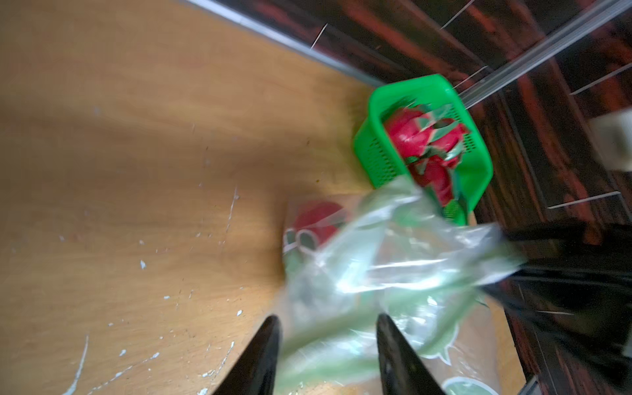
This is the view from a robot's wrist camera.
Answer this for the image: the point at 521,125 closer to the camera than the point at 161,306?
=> Nope
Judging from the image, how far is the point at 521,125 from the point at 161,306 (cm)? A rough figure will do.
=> Approx. 83 cm
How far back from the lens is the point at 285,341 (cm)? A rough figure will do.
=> Approx. 15 cm
